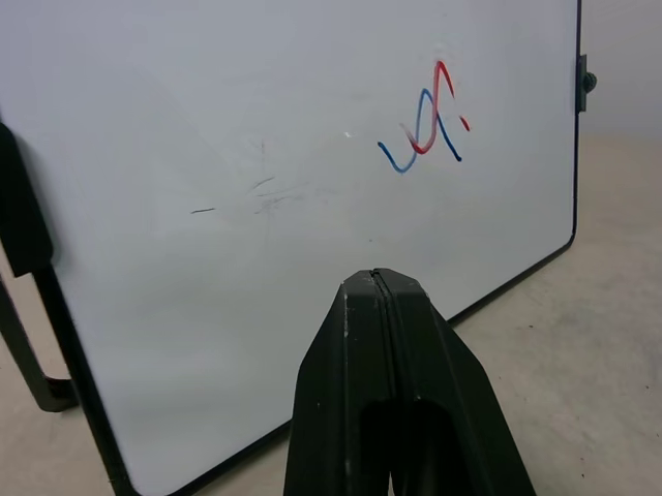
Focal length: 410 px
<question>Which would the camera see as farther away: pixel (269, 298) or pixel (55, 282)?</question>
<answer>pixel (269, 298)</answer>
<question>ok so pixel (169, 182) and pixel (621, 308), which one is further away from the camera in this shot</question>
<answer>pixel (621, 308)</answer>
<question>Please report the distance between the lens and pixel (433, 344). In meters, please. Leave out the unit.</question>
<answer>0.066</answer>
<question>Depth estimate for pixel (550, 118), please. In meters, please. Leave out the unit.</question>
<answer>0.254</answer>
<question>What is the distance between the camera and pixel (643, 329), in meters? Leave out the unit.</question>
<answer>0.206</answer>
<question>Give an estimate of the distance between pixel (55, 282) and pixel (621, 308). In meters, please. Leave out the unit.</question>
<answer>0.262</answer>
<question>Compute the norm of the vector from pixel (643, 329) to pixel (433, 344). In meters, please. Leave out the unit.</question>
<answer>0.201</answer>
